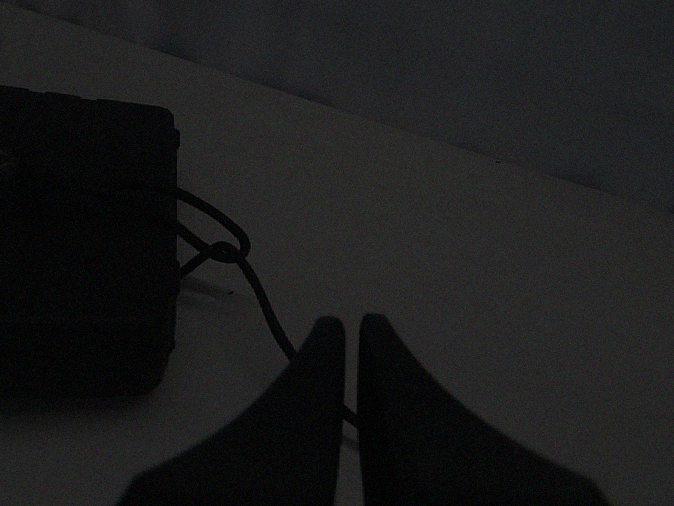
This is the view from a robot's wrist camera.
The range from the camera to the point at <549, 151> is 69.9 cm.
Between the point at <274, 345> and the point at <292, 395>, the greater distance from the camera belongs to the point at <274, 345>.
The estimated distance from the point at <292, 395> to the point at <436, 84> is 64.9 cm.
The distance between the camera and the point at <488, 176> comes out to 66.5 cm.
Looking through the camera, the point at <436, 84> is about 67.8 cm away.
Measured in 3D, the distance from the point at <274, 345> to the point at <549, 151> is 51.4 cm.
